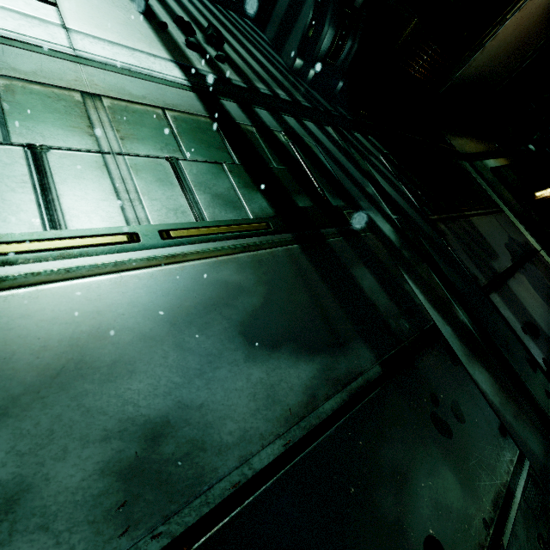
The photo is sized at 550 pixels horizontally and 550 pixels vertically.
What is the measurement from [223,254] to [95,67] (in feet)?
3.47

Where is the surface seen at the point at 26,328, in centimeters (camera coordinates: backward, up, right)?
(-64, -13, -58)

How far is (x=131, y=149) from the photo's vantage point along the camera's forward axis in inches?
42.9

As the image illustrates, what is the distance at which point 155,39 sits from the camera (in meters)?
1.59

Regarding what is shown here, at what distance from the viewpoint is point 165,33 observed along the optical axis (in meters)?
1.68

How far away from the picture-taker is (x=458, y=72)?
4461mm

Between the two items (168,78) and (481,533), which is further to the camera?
(168,78)

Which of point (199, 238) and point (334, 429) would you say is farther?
point (199, 238)

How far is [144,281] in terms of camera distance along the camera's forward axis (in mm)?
840

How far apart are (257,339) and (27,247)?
2.27 ft

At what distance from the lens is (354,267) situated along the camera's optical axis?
4.67 ft

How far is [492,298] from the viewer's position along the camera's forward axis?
2.14 meters

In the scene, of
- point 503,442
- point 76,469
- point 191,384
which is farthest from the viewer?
point 503,442

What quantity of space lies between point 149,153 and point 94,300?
683 millimetres

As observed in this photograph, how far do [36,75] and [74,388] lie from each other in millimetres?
1181

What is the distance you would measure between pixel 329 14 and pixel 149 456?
311 cm

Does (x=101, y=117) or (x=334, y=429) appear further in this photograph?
(x=101, y=117)

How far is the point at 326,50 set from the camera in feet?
8.07

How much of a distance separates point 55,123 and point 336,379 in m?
1.37

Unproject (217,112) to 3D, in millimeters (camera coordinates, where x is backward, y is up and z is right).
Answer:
(-1538, 911, -320)

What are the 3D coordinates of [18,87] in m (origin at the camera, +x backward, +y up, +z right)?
(-0.98, 0.67, -0.91)

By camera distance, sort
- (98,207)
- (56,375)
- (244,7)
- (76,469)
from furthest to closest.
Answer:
(244,7), (98,207), (56,375), (76,469)

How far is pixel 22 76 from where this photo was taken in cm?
101
